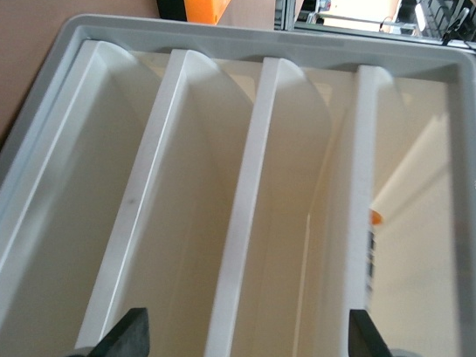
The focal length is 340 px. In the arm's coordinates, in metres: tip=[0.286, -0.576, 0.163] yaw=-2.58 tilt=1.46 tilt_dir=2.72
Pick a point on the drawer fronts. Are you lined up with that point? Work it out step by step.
Drawer fronts: at (289, 249)
Where the gripper would land if lowered straight down: left of the picture
Offset right in the picture ≈ 0.157 m
Offset up in the picture ≈ -0.297 m
Picture right, in the arm's axes = (cos(yaw), sin(yaw)) = (cos(-2.58), sin(-2.58)) = (-0.846, -0.533)
Picture up, in the arm's axes = (-sin(yaw), cos(yaw)) = (0.533, -0.846)
Move = offset right · picture right + offset up · picture up = 0.157 · (-0.846, -0.533) + (-0.297) · (0.533, -0.846) = (-0.291, 0.168) m
New position = tip + move = (0.286, -0.576) + (-0.291, 0.168) = (-0.005, -0.408) m
Length of the move = √((-0.291)² + 0.168²) = 0.336 m
Lined up (within 0.02 m)? 0.336 ≥ 0.02, so no
